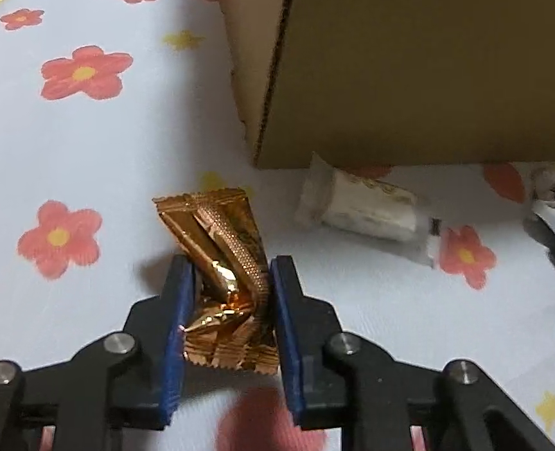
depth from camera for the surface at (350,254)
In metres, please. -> 0.157 metres
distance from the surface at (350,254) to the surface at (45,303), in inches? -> 4.6 inches
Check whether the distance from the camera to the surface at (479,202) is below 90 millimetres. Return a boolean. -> false
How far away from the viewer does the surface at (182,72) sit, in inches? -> 7.9 inches
